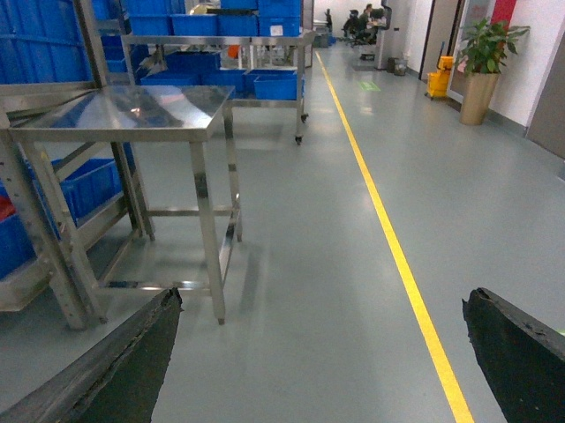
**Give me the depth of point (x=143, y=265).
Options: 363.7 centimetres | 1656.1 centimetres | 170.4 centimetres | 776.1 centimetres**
170.4 centimetres

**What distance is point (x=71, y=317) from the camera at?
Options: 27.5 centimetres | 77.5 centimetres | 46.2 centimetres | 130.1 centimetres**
130.1 centimetres

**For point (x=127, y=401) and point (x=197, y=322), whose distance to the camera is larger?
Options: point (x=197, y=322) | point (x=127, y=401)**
point (x=197, y=322)

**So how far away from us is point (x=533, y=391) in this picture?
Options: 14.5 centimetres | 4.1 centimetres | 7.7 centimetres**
7.7 centimetres

